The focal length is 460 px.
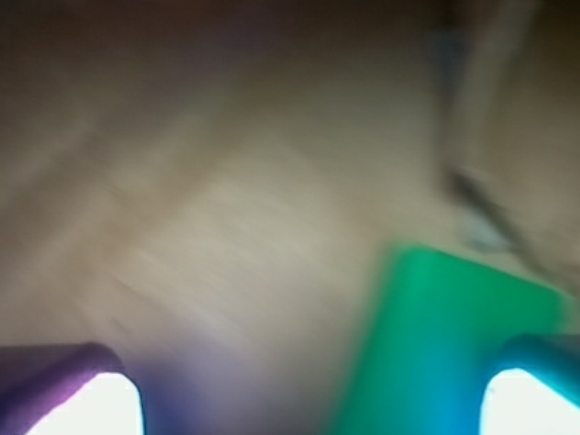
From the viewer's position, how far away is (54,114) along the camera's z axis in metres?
0.096

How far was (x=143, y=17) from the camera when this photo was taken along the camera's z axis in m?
0.101

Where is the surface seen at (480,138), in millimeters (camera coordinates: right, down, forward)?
(39, -16, 93)

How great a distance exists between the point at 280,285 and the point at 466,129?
1.96 inches

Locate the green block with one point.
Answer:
[417, 392]

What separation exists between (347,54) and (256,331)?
0.198 feet

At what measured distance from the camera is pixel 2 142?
3.75 inches

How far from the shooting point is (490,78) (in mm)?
96

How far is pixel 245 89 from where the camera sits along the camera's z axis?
96mm

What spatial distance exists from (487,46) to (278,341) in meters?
0.076

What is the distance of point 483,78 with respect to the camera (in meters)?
0.096

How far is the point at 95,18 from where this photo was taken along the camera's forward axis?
10.1 centimetres

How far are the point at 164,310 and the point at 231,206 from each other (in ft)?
0.077

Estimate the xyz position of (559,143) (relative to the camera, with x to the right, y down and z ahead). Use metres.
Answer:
(0.056, -0.015, 0.092)

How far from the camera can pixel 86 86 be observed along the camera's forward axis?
9.7 centimetres
